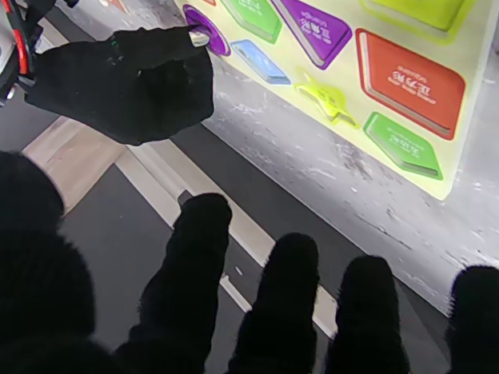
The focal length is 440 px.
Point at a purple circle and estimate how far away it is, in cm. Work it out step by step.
Location: (195, 18)
Edges: (186, 5), (226, 55)
Span in pixels = sqrt((226 - 186)^2 + (55 - 5)^2) = 64 px
True span ≈ 4.3 cm
Depth = focal length * true span / span in pixels = 440 * 4.3 / 64 = 29.6 cm
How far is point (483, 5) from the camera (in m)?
0.13
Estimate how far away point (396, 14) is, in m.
0.16
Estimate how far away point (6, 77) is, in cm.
27.8
